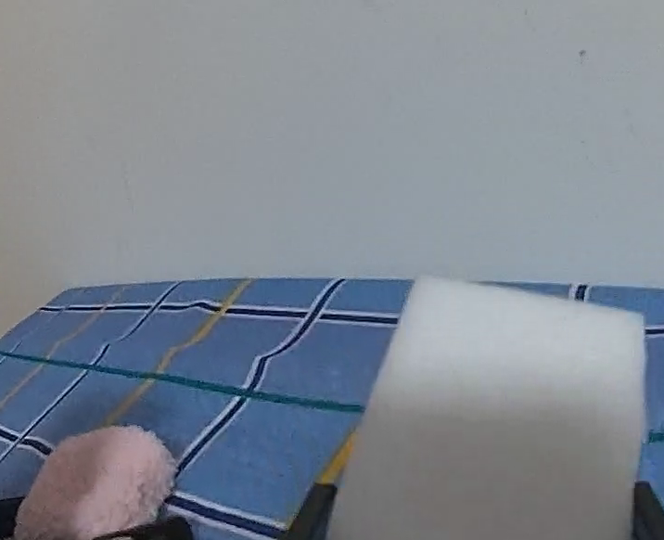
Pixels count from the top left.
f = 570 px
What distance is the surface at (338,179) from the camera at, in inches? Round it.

approx. 14 inches

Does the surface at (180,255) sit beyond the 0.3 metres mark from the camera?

yes

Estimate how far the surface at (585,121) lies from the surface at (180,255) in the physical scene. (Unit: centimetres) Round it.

approx. 33 centimetres

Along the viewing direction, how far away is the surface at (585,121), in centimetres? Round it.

approx. 27 centimetres

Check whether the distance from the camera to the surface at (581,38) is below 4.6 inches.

no

